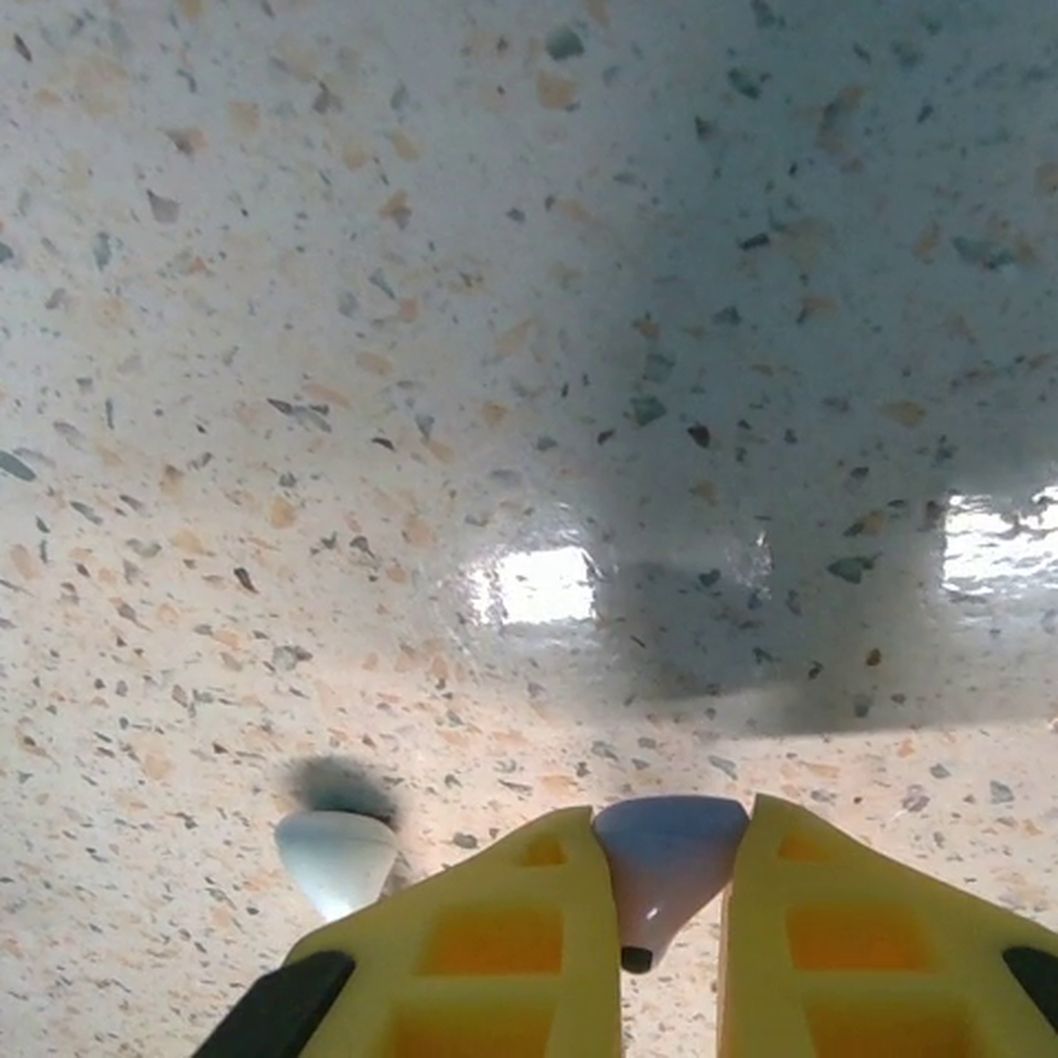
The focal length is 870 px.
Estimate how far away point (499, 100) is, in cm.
7.2
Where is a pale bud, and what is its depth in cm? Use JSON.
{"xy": [668, 849], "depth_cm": 8.4}
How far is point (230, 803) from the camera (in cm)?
12.8
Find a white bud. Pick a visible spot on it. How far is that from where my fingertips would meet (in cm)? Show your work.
Where the fingertips would meet: at (672, 858), depth ≈ 9.3 cm
White bud: at (338, 856), depth ≈ 11.5 cm
Ahead = object depth - fingertip depth = 11.5 - 9.3 = 2.2 cm
Right of the fingertips ≈ -4.5 cm
Down from the fingertips ≈ 0.8 cm
Distance = sqrt(ahead^2 + right^2 + down^2) = sqrt(2.2^2 + (-4.5)^2 + 0.8^2) = 5.1 cm
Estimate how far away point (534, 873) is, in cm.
7.5
